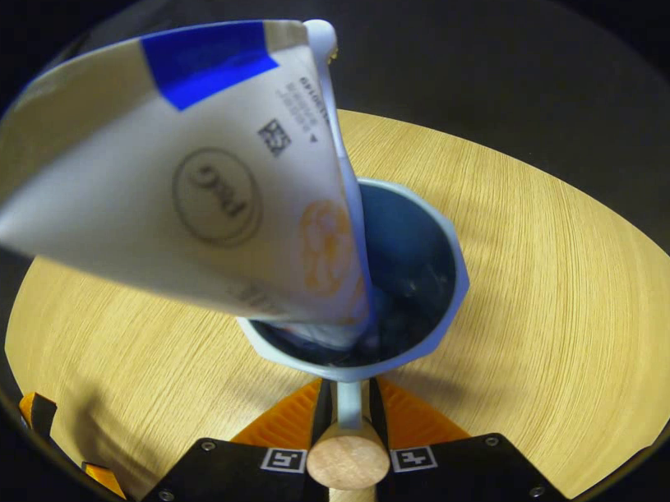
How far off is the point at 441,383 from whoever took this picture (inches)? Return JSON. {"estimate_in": 6.5}
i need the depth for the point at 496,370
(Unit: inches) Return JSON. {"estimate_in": 6.4}
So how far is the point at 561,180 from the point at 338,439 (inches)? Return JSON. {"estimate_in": 19.5}
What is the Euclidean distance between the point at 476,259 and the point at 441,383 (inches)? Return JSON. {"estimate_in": 5.4}
